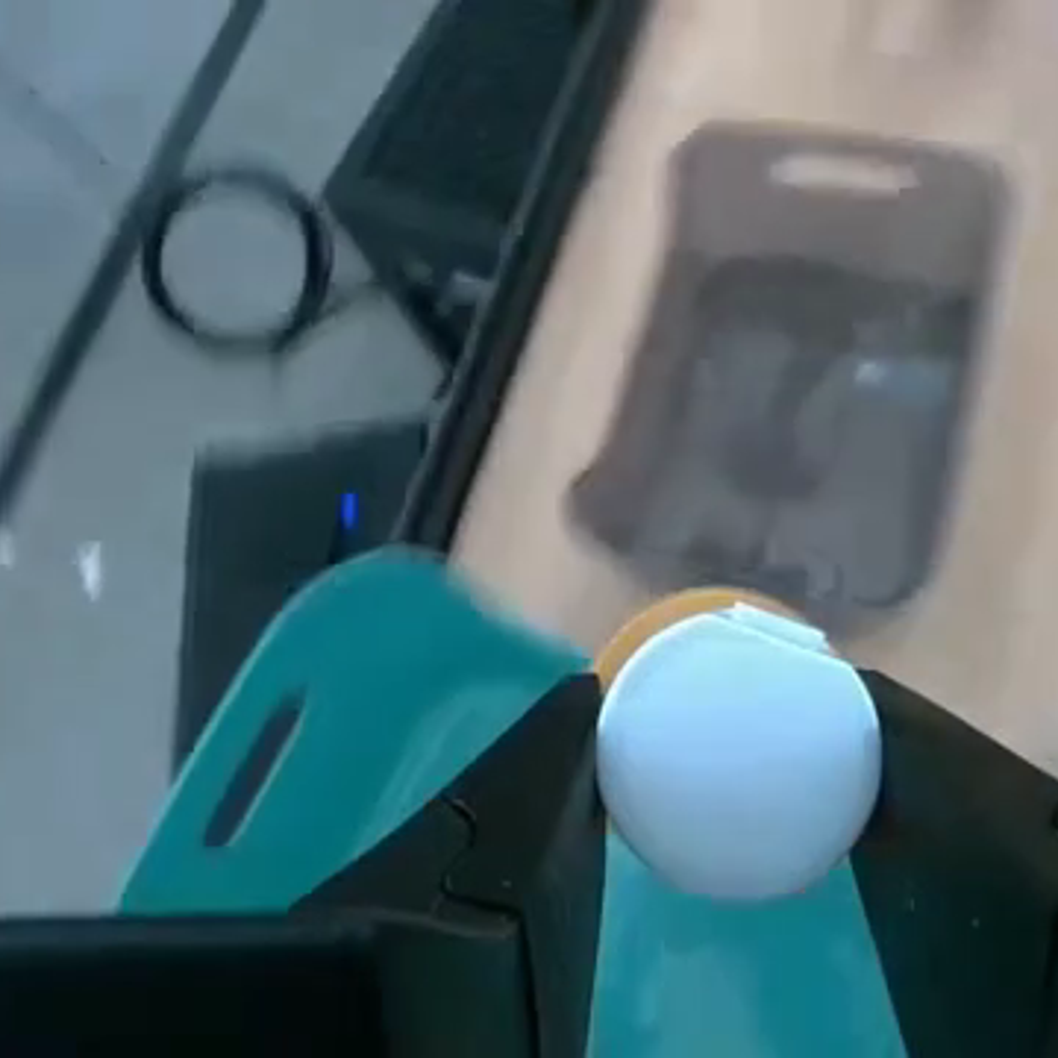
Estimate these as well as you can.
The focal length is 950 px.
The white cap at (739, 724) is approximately 2.6 cm in width.
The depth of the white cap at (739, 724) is 8.6 cm.
